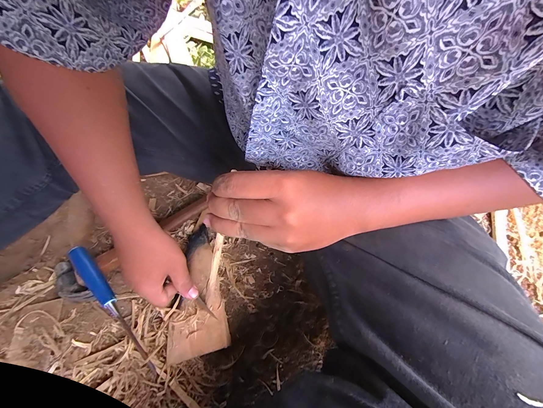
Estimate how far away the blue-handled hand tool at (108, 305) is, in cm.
36.1
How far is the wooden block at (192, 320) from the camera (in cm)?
39.6
